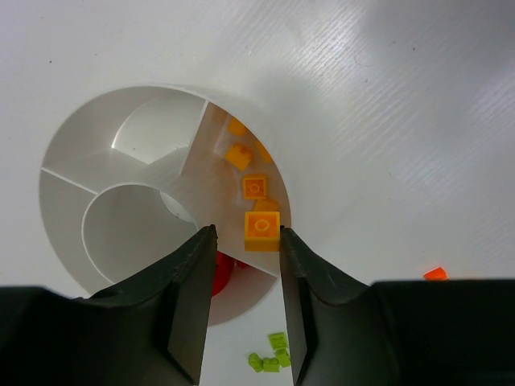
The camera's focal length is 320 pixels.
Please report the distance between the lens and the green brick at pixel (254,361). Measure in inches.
approximately 12.4 in
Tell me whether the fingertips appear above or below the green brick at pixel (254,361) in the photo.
above
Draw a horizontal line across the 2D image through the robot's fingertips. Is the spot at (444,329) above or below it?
below
